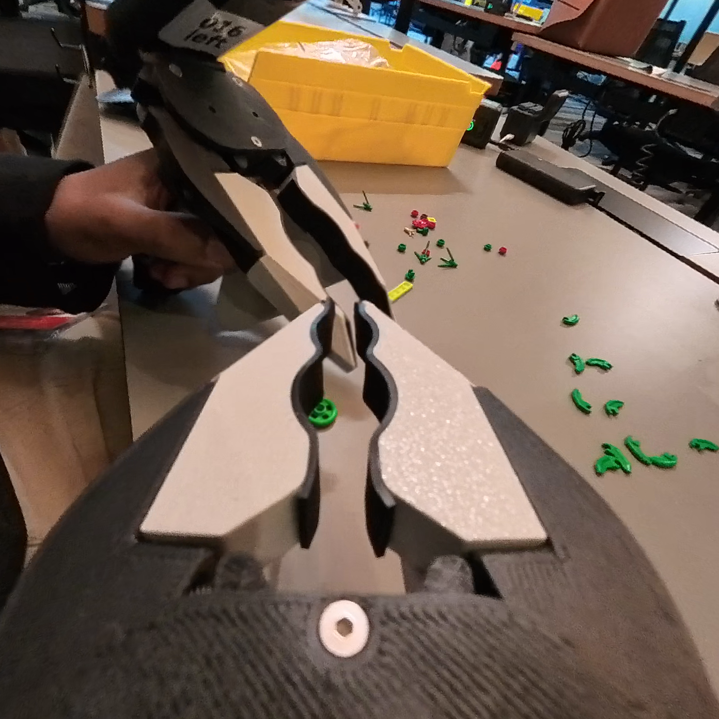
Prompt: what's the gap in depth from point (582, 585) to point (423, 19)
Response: around 251.8 centimetres

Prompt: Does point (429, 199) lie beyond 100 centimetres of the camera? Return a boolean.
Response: false

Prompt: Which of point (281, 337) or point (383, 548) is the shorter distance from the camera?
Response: point (281, 337)

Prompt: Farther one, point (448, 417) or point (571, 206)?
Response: point (571, 206)

